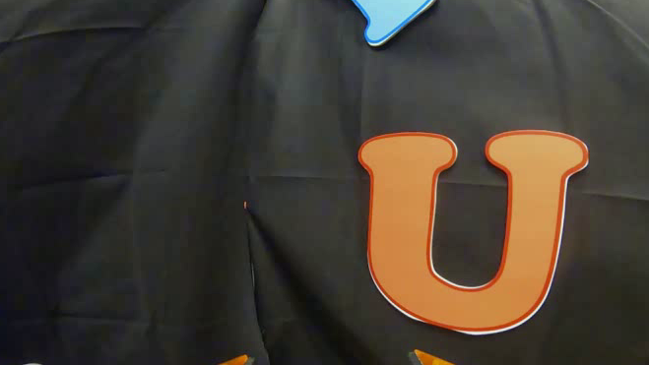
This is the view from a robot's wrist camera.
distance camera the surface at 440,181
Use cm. 36.7cm
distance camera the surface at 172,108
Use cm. 53.9cm
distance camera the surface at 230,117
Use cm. 58.7cm
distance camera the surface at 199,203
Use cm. 55.9cm
